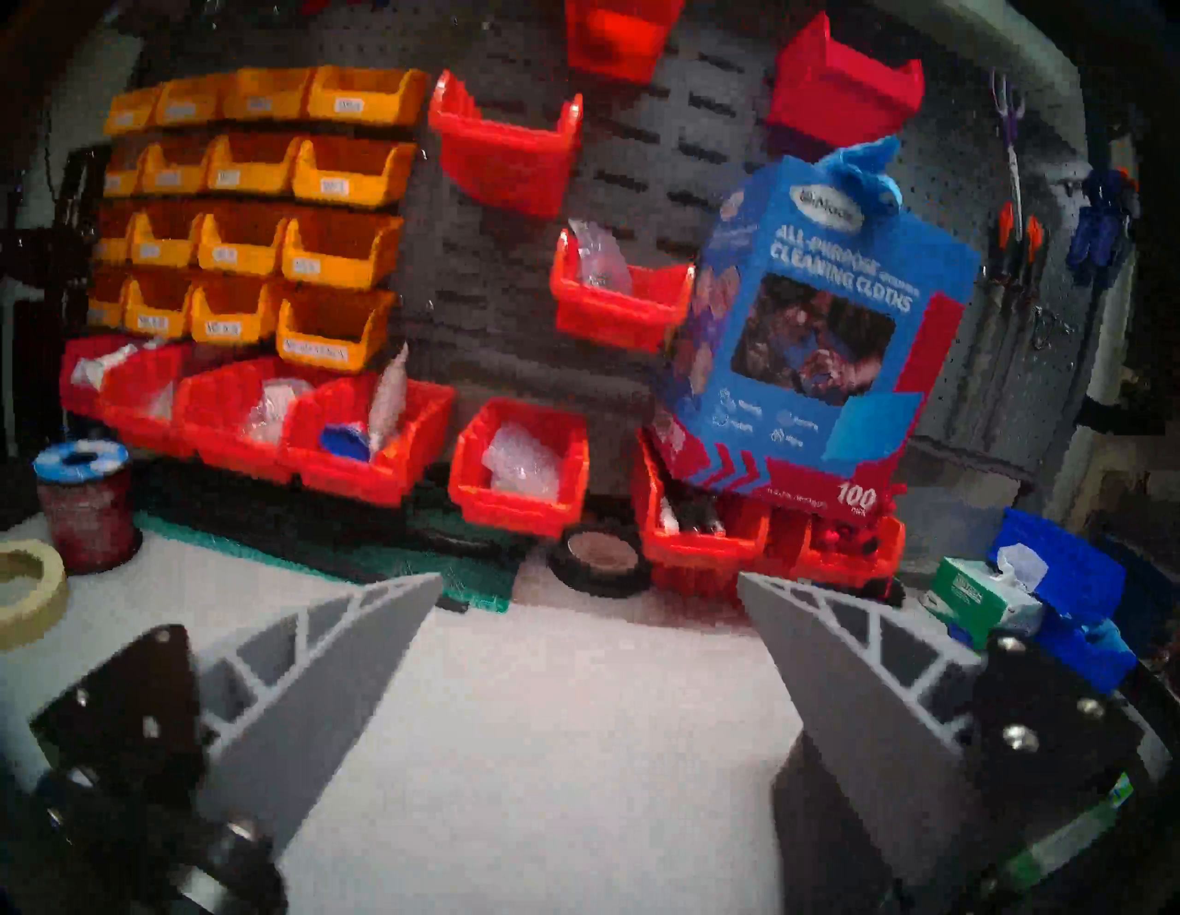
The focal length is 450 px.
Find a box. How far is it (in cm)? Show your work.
Pixel: (813, 341)
Edge pixels: (747, 494), (863, 207)
Apparent span = sqrt((863 - 747)^2 + (494 - 207)^2) = 310 px
Real span ≈ 22.2 cm
Distance = focal length * real span / apparent span = 450 * 22.2 / 310 = 32.2 cm
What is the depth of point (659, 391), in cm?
49.0
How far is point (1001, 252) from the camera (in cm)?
46.0
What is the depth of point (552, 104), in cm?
41.9
